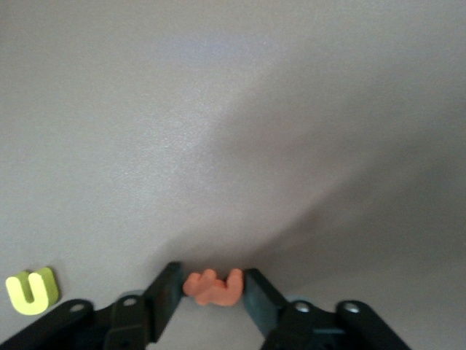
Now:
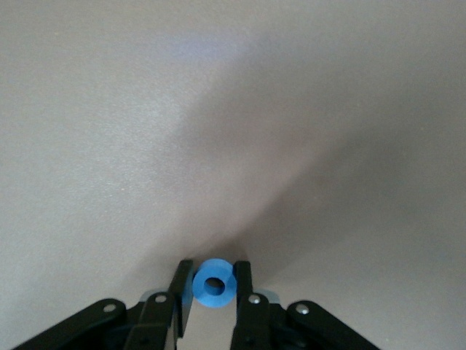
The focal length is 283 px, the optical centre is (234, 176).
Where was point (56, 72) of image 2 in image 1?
[158, 175]
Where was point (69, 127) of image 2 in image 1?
[163, 227]
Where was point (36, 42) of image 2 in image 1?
[143, 147]
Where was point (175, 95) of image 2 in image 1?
[272, 211]
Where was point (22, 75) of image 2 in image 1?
[126, 175]
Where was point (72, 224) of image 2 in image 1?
hidden
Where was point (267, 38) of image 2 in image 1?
[375, 165]
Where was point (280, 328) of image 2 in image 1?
on the gripper
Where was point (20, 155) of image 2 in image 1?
[114, 246]
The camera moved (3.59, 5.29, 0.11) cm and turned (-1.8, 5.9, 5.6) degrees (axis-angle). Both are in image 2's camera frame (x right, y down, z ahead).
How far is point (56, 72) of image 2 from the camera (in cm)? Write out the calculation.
In image 1: (158, 175)
Lens distortion: small
Corrected for the turn = (158, 175) rotated by (1.8, -5.9, -5.6) degrees = (126, 175)
Disparity in y = 175 − 72 = 103 px
Pixels from centre = 175 − 176 = -1 px
Depth = (focal length × move down − pixels from centre × move ahead) ÷ disparity = (283 × 5.29 − (-1) × 0.11) ÷ 103 = (1497.07 − (-0.11)) ÷ 103 = 1497.18 ÷ 103 = 14.5 cm
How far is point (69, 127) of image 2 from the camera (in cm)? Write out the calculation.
In image 1: (163, 227)
Lens distortion: small
Corrected for the turn = (163, 227) rotated by (1.8, -5.9, -5.6) degrees = (137, 228)
Disparity in y = 228 − 127 = 101 px
Pixels from centre = 228 − 176 = 52 px
Depth = (focal length × move down − pixels from centre × move ahead) ÷ disparity = (283 × 5.29 − 52 × 0.11) ÷ 101 = (1497.07 − 5.72) ÷ 101 = 1491.35 ÷ 101 = 14.8 cm
